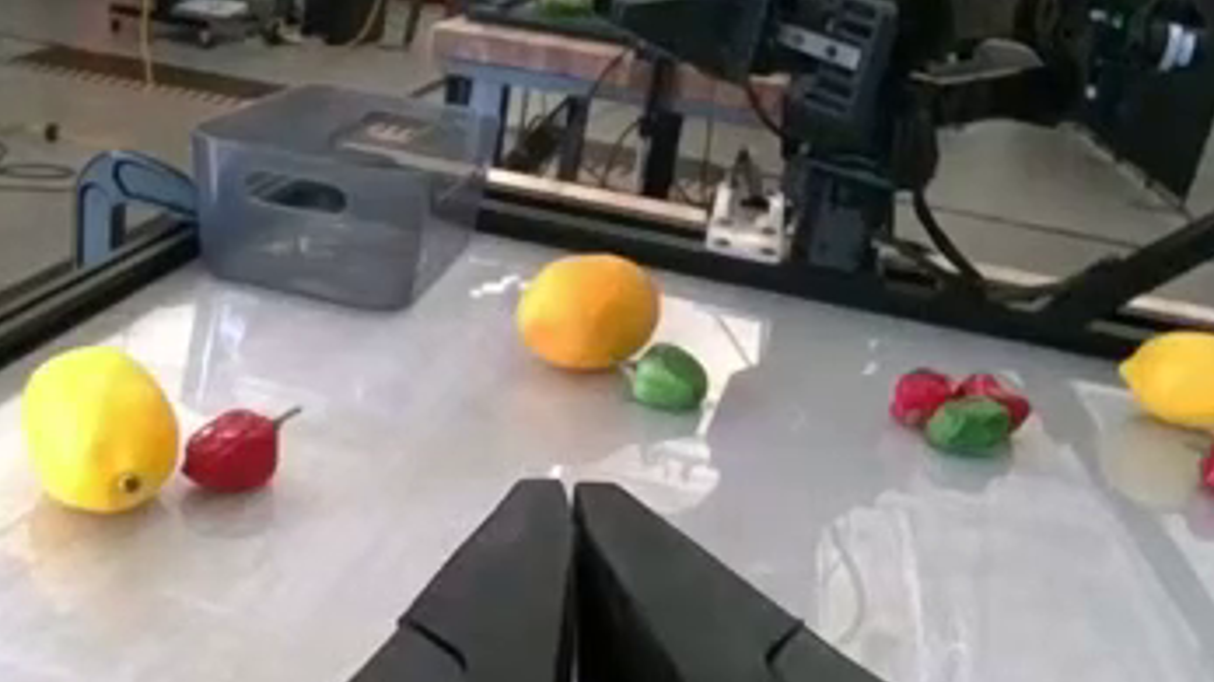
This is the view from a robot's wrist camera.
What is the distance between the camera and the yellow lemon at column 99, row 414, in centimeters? The camera is 38.3 centimeters from the yellow lemon at column 99, row 414.
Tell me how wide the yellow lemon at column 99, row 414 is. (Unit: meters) Roughly 0.049 meters.
